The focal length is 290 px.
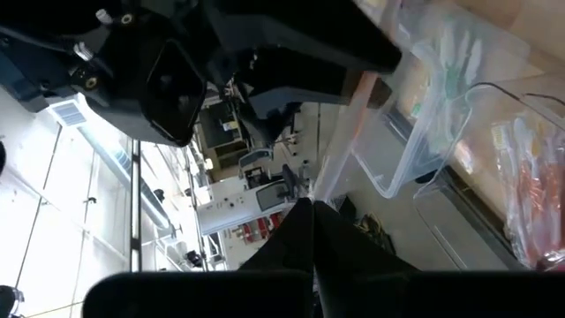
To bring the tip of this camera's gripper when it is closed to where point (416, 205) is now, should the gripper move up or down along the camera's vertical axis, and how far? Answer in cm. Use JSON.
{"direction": "down", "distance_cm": 5.4}

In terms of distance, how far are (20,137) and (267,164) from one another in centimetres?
323.1

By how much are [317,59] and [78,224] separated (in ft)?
12.639

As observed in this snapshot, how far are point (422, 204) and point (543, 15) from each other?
0.291m

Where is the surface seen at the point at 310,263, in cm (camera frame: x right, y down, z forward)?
(0.6, 2.2, 6.3)

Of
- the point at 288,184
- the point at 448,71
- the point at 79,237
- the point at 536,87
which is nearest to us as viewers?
the point at 536,87

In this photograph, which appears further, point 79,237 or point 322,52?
point 79,237

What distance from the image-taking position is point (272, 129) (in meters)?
0.214

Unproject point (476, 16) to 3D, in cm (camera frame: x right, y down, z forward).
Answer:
(25.6, -19.5, 37.8)

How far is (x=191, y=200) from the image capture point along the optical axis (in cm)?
464.8

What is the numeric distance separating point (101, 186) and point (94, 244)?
792mm

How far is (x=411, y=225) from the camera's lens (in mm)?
2302

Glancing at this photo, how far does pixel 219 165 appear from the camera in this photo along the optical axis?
470.9cm

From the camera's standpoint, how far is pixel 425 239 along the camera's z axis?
2.185 m

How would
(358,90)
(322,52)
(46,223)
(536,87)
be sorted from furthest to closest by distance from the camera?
(46,223), (536,87), (358,90), (322,52)

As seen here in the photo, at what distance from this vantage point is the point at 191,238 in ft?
15.219

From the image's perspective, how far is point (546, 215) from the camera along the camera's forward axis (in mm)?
343

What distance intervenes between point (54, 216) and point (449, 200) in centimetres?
356.9

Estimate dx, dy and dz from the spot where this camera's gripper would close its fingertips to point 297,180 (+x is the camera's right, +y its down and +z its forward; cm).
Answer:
(19.5, 28.1, 444.6)

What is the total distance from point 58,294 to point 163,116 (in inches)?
135.66

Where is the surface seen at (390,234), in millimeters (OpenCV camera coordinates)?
(992, 684, 2679)

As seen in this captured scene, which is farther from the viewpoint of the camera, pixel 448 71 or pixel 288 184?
pixel 288 184

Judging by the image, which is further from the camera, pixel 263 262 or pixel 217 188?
pixel 217 188

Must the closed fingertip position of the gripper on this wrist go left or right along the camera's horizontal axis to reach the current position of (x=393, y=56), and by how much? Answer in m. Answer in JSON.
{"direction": "right", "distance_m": 0.034}

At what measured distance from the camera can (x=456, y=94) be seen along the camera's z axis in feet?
1.393

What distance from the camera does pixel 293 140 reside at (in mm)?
4793

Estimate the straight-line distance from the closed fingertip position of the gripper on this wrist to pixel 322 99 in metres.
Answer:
0.071
